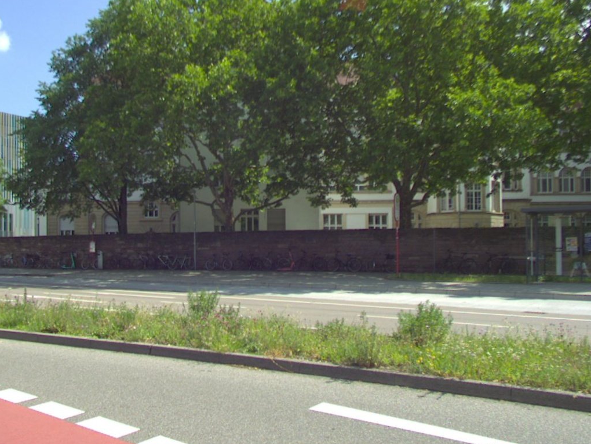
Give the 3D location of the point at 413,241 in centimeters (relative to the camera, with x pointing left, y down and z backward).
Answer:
(-577, 94, -3061)

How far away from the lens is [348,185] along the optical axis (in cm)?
3588

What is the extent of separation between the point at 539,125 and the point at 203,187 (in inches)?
751

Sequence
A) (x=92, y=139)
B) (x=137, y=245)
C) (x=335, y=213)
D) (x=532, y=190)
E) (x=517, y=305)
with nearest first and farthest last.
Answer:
(x=517, y=305) < (x=92, y=139) < (x=137, y=245) < (x=335, y=213) < (x=532, y=190)

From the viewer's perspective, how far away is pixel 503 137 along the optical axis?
25.6 m

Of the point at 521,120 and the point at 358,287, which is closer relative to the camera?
the point at 358,287

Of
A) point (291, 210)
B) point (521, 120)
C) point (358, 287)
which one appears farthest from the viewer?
point (291, 210)

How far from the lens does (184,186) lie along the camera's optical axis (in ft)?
125

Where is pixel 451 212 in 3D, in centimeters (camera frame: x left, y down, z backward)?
(-1433, -88, -5822)

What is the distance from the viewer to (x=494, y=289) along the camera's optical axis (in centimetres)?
1983

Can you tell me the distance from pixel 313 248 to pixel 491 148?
9.88 m

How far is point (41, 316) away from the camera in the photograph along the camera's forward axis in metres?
8.96

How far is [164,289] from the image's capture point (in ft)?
78.0

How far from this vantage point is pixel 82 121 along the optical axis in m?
32.5

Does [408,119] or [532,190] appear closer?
[408,119]

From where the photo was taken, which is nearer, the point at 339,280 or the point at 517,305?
the point at 517,305

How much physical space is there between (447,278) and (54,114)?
25.1 meters

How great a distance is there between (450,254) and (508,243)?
2.59 m

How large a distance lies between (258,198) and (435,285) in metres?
18.6

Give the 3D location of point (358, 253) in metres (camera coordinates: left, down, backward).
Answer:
(-3.15, 1.62, -31.19)

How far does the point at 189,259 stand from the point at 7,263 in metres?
14.8

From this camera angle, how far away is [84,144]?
2797 centimetres

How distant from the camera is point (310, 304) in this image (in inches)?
648
